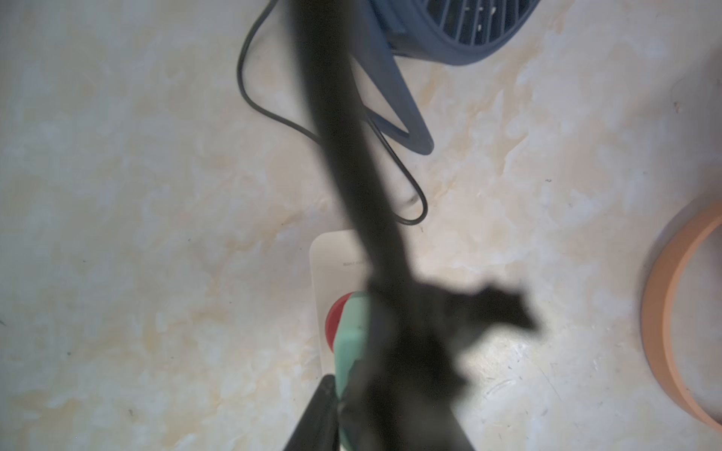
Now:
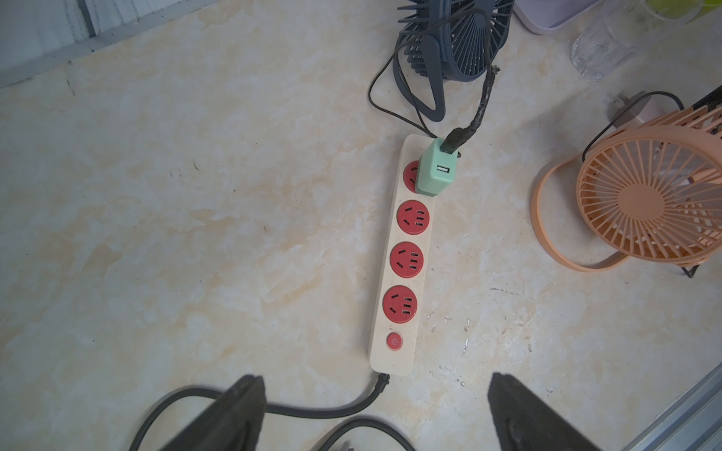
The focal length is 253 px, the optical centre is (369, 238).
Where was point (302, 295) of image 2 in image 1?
out of view
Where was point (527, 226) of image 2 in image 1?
[632, 354]
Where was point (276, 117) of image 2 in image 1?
[104, 202]
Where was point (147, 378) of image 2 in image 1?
out of view
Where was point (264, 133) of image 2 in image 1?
[92, 239]
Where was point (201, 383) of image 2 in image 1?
out of view
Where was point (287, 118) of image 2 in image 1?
[125, 200]
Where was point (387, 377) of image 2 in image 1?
out of view
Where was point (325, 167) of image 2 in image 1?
[211, 287]
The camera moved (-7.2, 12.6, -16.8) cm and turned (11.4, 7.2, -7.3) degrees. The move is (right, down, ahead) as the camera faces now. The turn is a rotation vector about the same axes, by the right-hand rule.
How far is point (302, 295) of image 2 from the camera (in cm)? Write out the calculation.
Same point in image 1: out of view, so can't triangulate
Depth by eye ≈ 28.5 cm
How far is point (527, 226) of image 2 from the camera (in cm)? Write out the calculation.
Same point in image 1: (632, 354)
Lens distortion: small, but non-square pixels can throw off triangulation
Depth by eye ≈ 31.7 cm
